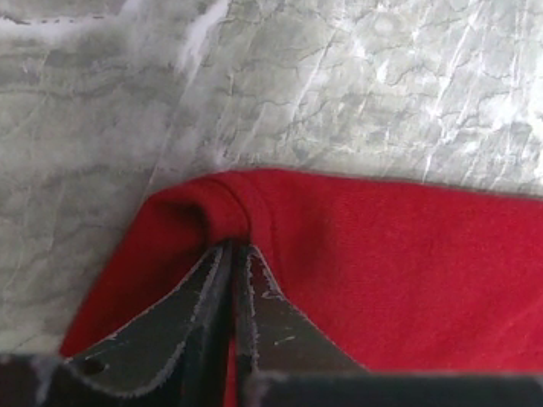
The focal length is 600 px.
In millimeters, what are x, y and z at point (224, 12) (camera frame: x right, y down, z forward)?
(-10, -43, 133)

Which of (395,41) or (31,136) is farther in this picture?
(395,41)

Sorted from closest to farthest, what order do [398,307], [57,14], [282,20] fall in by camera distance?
[57,14]
[282,20]
[398,307]

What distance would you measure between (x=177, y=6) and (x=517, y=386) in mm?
113

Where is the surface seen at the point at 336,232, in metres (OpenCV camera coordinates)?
(0.018, 0.008, 0.164)

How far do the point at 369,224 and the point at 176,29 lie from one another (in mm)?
76

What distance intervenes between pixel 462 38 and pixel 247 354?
0.390ft

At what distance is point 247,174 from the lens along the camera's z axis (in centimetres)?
14.8

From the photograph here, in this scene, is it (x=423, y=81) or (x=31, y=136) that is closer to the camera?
(x=31, y=136)

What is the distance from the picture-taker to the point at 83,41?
0.122m

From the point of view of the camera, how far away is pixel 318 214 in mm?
159

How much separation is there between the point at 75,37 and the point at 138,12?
14 mm

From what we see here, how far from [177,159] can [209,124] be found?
0.011m

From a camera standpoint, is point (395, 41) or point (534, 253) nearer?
point (395, 41)

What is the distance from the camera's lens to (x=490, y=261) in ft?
0.638

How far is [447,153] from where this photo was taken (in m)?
0.176

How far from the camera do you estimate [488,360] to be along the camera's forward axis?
0.212m

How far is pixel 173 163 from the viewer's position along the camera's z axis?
141 mm

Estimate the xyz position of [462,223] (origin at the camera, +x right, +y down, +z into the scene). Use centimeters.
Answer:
(5.9, 0.6, 18.4)

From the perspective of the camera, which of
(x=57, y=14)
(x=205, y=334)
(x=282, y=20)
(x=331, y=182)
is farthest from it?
(x=331, y=182)

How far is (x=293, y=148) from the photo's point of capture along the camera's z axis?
0.153m

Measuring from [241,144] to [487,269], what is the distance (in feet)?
0.320

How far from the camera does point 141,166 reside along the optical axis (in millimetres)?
137
